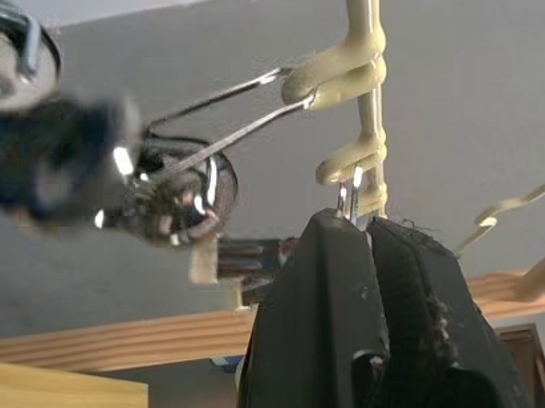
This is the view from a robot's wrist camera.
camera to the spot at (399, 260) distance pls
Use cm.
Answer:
7.7 cm
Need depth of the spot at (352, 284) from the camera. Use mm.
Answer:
70 mm
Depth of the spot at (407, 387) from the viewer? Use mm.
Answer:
64 mm
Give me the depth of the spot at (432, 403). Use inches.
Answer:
2.4 in
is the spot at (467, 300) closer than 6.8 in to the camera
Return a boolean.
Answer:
True
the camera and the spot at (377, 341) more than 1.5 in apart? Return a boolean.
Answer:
True
